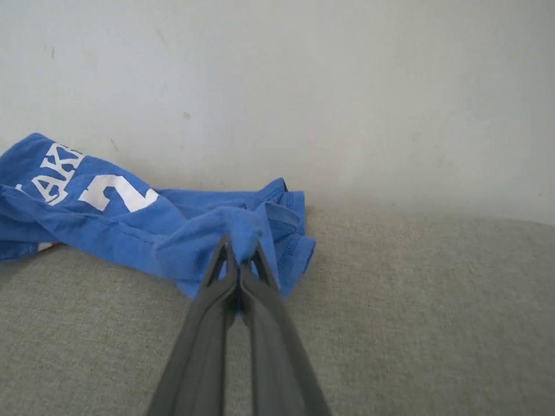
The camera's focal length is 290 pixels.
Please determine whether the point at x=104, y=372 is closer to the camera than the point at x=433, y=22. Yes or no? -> yes
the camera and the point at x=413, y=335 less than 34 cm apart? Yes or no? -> yes
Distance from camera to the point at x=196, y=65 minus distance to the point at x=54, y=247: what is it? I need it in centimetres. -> 5.7 cm
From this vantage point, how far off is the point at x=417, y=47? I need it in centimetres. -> 26.6 cm
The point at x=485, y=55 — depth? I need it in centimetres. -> 26.6 cm
